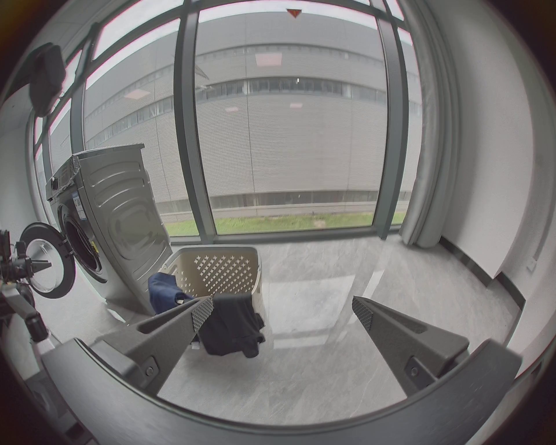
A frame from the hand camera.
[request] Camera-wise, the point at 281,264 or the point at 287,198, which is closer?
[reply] point at 281,264
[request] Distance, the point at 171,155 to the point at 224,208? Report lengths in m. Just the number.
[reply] 0.599
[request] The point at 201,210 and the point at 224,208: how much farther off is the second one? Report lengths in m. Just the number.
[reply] 0.156
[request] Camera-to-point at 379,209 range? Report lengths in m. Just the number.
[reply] 1.184
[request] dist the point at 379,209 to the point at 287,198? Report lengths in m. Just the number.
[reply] 0.831
